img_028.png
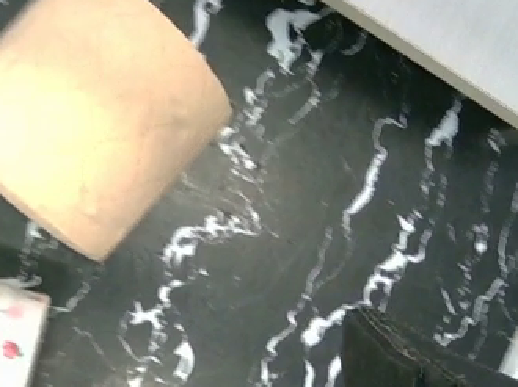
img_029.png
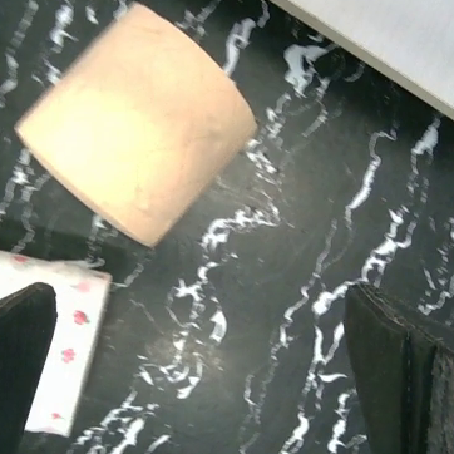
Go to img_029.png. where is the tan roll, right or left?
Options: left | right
left
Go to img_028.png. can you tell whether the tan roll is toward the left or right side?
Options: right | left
left
